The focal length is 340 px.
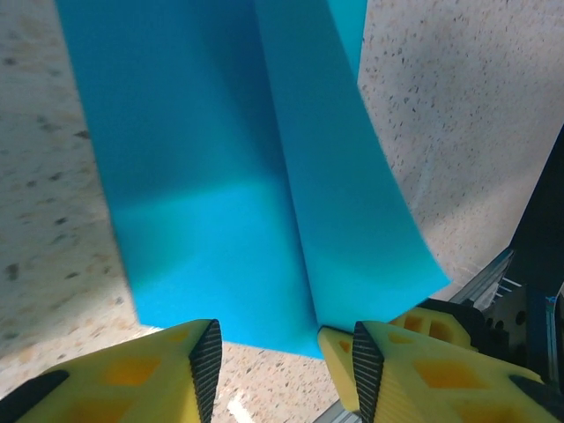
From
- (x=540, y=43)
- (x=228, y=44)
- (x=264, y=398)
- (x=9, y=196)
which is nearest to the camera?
(x=9, y=196)

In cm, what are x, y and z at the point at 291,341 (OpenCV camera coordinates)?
(0.5, 6.6, 17.4)

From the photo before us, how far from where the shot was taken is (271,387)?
18.8cm

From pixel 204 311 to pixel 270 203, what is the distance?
47 mm

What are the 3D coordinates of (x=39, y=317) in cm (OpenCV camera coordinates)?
(-6.2, 2.7, 8.7)

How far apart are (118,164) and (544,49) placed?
36.4 cm

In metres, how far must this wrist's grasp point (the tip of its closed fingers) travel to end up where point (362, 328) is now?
0.02

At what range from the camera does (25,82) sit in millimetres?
68

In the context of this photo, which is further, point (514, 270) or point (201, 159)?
point (514, 270)

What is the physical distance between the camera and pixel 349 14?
120mm

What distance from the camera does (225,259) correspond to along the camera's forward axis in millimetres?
124

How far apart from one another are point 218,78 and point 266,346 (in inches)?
4.83

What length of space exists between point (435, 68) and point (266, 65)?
0.383 feet

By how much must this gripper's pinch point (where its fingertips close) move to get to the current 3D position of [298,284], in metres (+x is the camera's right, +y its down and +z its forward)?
(0.006, 0.000, 0.066)

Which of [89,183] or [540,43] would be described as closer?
[89,183]

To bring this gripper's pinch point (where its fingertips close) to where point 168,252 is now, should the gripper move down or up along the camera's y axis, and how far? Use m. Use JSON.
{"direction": "up", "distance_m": 0.021}

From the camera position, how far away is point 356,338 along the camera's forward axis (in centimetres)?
9.3

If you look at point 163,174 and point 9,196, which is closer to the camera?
point 9,196

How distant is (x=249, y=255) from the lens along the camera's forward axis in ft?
0.43

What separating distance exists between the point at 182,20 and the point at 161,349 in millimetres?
77

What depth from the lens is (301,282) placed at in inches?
6.32

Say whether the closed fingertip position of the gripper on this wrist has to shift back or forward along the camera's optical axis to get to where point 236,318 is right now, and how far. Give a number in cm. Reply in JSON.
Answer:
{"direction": "forward", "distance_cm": 4.7}

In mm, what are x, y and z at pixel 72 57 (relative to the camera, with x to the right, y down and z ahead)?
(-44, -32, 71)

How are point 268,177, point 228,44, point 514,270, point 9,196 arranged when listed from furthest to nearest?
point 514,270
point 268,177
point 228,44
point 9,196

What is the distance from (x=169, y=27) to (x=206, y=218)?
0.181 feet

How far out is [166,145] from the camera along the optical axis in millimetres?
93

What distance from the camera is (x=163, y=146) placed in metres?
0.09
